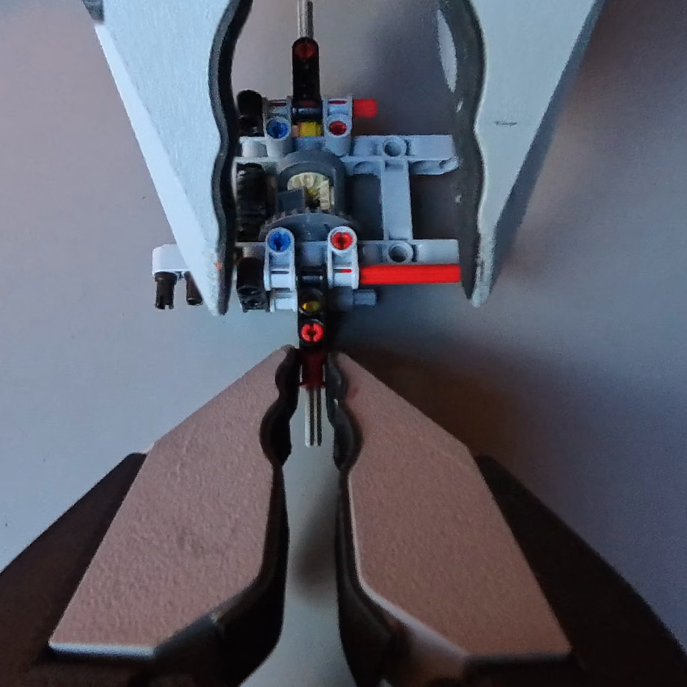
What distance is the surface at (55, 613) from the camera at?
62 mm
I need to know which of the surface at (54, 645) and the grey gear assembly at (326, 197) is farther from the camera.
the grey gear assembly at (326, 197)
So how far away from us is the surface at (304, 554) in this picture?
137 mm
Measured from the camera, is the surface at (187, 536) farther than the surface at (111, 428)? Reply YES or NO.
NO
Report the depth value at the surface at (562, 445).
148 mm
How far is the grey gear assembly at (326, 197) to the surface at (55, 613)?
121 mm
